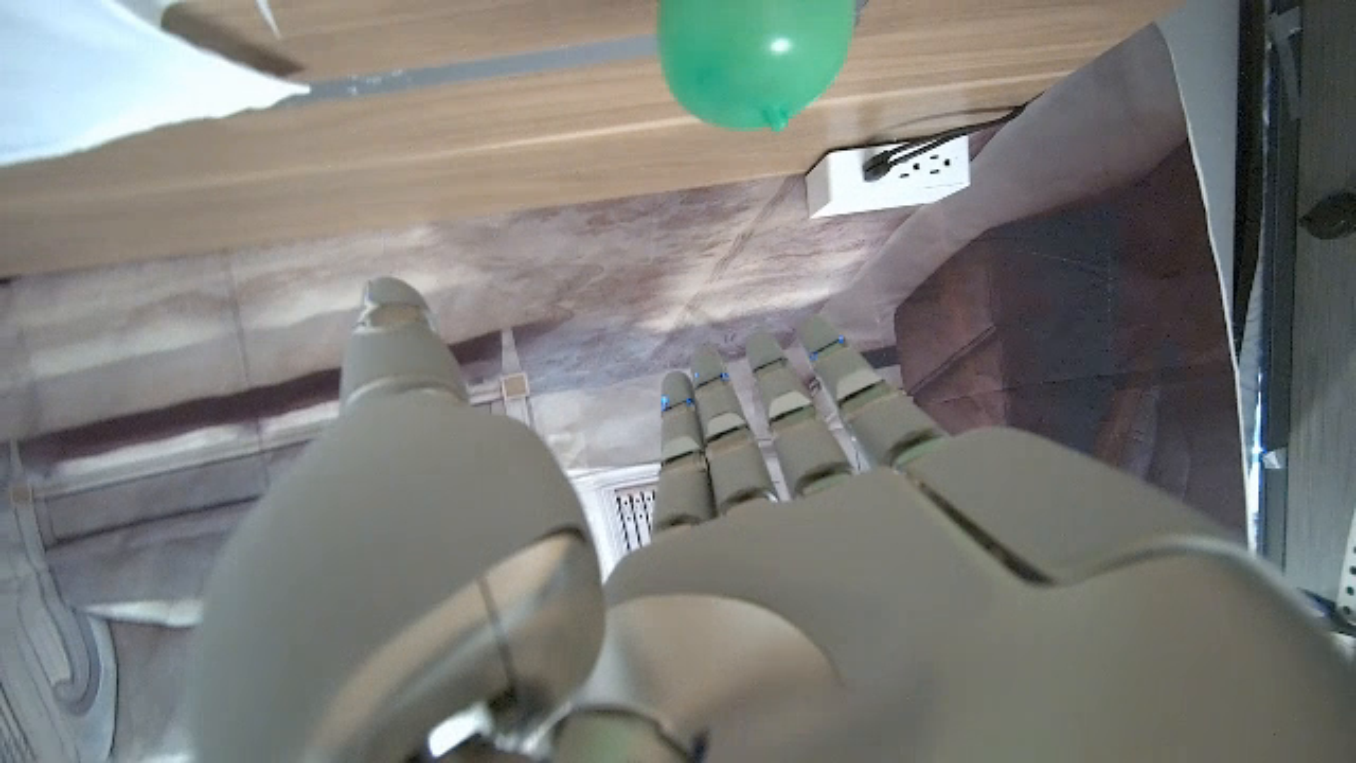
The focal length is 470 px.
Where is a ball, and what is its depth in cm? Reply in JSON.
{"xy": [757, 51], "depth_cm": 15.6}
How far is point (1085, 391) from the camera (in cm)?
53.5
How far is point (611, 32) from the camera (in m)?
0.245
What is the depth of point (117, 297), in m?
0.535
